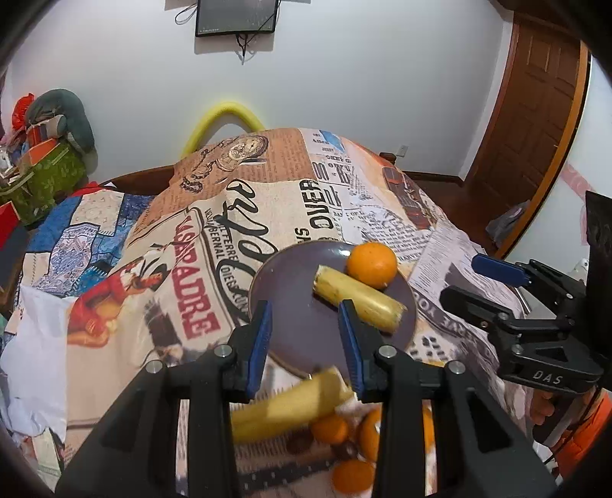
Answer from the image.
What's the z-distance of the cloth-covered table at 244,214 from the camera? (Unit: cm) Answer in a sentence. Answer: The cloth-covered table at 244,214 lies at roughly 36.5 centimetres from the camera.
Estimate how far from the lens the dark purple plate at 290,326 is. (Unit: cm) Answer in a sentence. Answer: The dark purple plate at 290,326 is at a depth of 23.9 centimetres.
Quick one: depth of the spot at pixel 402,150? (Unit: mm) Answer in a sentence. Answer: From the viewpoint of this photo, the spot at pixel 402,150 is 1612 millimetres away.
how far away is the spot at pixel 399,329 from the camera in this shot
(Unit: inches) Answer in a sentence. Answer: In camera coordinates, the spot at pixel 399,329 has a depth of 9.3 inches.
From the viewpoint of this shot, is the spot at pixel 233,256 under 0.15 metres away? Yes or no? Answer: no
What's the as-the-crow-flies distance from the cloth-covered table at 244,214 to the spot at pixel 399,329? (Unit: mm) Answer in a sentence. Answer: A straight line from the cloth-covered table at 244,214 to the spot at pixel 399,329 would be 280 millimetres long.
